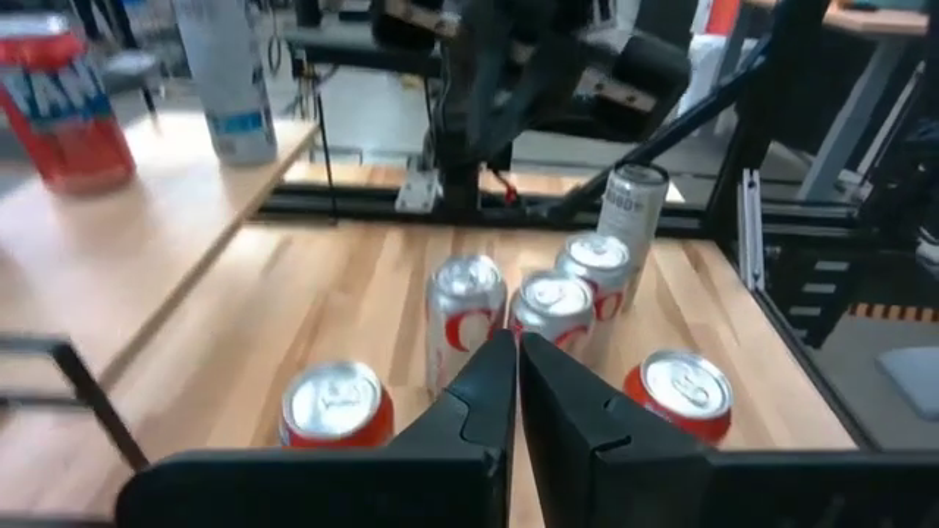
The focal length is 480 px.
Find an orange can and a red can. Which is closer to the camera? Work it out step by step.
Orange can: at (338, 415), depth ≈ 25.7 cm
Red can: at (677, 383), depth ≈ 29.0 cm
Depths: 25.7 < 29.0
Closer: orange can
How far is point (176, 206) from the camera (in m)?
0.381
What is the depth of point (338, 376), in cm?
27.9
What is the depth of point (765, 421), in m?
0.417
